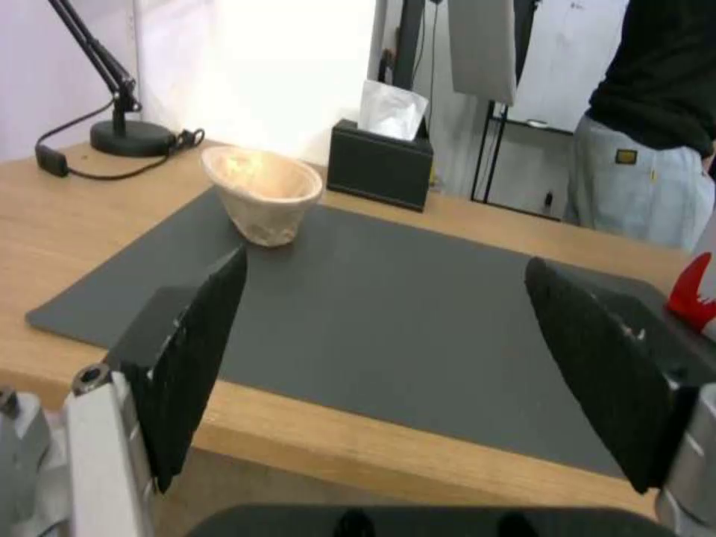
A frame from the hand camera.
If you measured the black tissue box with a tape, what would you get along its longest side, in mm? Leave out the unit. 197
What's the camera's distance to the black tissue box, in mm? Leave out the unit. 707
